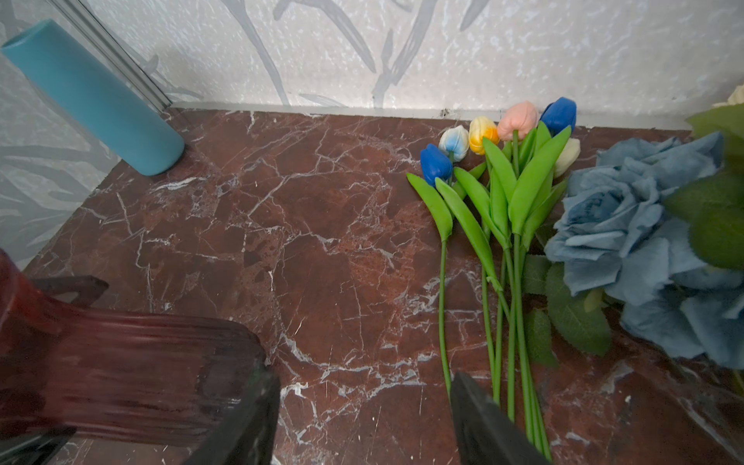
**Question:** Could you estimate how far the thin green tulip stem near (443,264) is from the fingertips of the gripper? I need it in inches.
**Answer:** Around 7.7 inches

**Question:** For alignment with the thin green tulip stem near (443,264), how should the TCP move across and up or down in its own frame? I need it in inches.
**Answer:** 3.2 inches to the right and 2.3 inches down

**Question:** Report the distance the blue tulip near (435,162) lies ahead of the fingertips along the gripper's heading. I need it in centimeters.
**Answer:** Around 23.9 centimeters

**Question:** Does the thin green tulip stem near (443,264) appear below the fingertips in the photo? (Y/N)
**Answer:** N

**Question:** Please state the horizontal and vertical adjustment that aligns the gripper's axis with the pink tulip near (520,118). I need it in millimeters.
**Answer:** 163 millimeters to the right and 66 millimeters up

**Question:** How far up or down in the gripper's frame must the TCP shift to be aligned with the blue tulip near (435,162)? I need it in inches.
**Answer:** 0.9 inches up

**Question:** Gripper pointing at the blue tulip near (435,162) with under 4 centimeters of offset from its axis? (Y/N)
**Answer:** N

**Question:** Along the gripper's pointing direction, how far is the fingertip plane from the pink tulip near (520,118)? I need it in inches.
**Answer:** Around 9.3 inches

